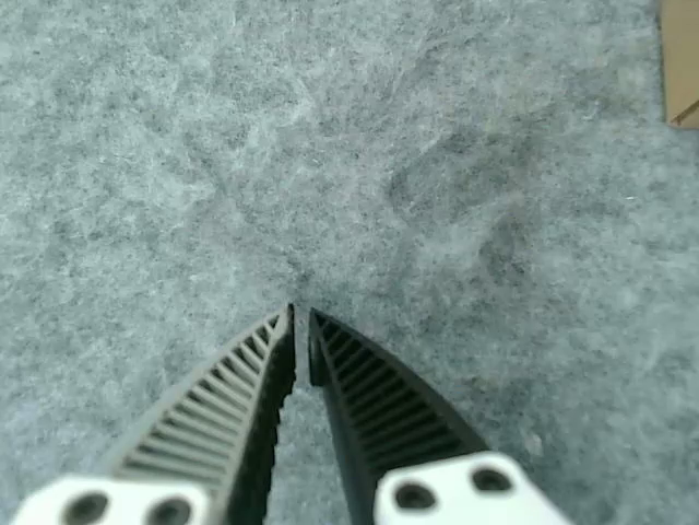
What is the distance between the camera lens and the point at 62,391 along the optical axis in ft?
0.458

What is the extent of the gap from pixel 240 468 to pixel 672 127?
6.27 inches

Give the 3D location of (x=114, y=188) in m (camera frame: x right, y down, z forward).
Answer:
(-0.071, -0.024, 0.151)

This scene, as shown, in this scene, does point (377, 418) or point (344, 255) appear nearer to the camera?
point (377, 418)

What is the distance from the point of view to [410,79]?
15.7 cm

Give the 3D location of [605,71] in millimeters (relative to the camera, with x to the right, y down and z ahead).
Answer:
(82, -63, 157)

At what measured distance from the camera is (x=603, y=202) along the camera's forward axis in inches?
5.85

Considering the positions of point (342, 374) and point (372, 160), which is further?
point (372, 160)

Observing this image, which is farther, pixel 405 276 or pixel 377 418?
pixel 405 276

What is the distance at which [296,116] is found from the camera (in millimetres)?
154

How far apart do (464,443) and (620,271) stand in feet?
0.293

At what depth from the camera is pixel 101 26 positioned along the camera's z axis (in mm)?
162

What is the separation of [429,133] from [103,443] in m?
0.130

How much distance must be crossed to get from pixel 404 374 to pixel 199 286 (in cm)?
7.1

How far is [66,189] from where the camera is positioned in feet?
0.497

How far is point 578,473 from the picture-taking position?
0.434 feet

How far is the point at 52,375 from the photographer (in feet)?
0.461

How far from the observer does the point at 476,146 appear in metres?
0.152

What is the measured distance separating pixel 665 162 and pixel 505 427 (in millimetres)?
95

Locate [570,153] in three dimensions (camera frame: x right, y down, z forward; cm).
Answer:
(6.8, -3.5, 15.2)

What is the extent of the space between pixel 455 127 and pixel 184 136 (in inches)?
3.33
